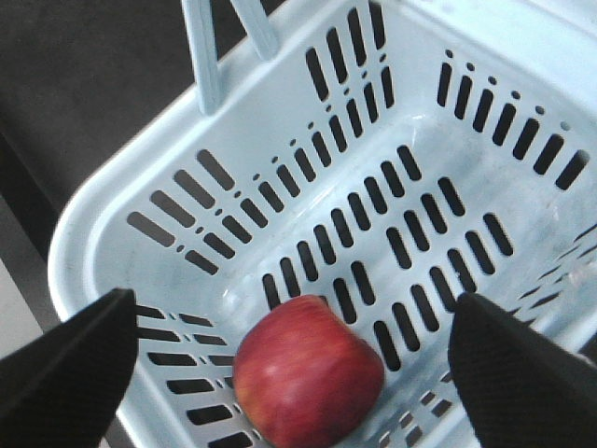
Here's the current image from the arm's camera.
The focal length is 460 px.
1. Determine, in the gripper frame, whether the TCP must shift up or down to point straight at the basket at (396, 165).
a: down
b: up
a: down
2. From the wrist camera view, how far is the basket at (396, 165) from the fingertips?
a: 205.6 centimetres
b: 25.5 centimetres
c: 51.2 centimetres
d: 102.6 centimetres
b: 25.5 centimetres
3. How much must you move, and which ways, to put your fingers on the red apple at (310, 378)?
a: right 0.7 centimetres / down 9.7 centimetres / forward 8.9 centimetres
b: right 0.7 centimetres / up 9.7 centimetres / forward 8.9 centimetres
a: right 0.7 centimetres / down 9.7 centimetres / forward 8.9 centimetres
